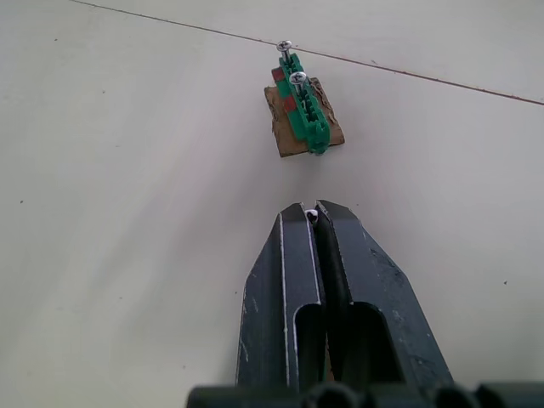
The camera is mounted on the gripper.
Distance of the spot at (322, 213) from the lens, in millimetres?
91

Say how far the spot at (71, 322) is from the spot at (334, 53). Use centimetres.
14.8

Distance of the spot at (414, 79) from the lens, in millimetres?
139

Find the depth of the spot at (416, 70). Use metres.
0.141

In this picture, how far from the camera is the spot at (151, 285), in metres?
0.108

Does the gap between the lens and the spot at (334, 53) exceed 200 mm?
No.

